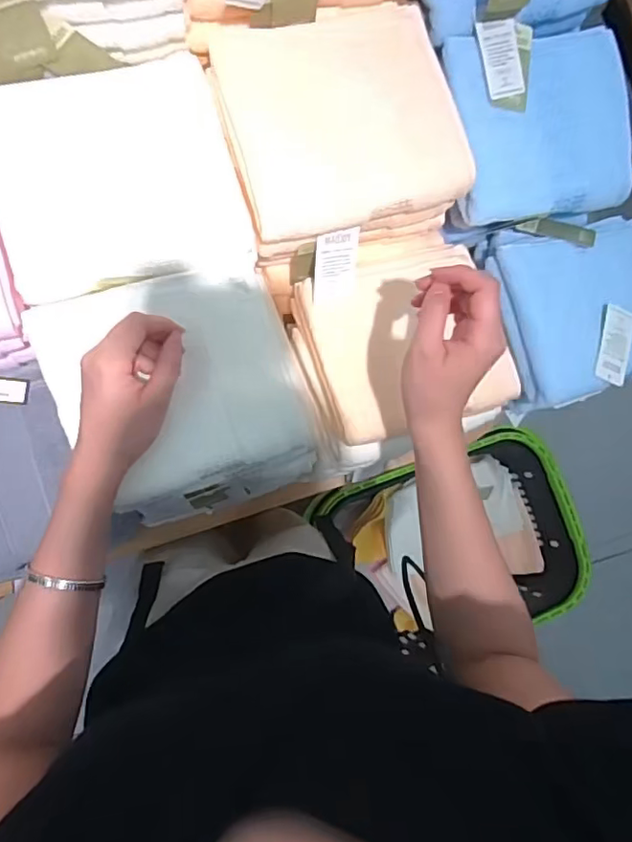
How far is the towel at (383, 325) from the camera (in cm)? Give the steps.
Opposite edges: (322, 407), (510, 354)
Real span ≈ 19.4 cm
Apparent span = sqrt((510 - 322)^2 + (407 - 354)^2) = 195 px
Focal length ≈ 570 px
Distance = focal length * real span / apparent span = 570 * 19.4 / 195 = 56.7 cm
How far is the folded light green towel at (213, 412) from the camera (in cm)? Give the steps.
Opposite edges: (137, 281), (221, 506)
Real span ≈ 19.8 cm
Apparent span = sqrt((221 - 137)^2 + (506 - 281)^2) = 240 px
Distance = focal length * real span / apparent span = 570 * 19.8 / 240 = 47.0 cm
